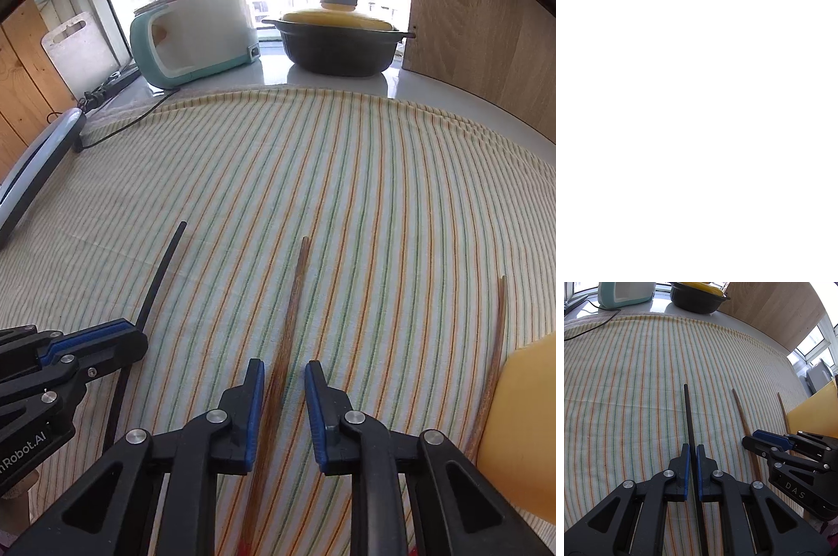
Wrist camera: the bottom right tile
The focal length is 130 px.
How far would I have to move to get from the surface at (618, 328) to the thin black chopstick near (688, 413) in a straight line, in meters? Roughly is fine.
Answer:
about 0.20 meters
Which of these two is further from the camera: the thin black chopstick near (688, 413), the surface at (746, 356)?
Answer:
the surface at (746, 356)
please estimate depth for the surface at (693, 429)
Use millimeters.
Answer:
about 145 millimeters
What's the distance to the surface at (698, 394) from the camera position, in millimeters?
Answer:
about 165 millimeters
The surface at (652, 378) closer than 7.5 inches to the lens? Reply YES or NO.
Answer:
YES
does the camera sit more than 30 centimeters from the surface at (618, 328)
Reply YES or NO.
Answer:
NO
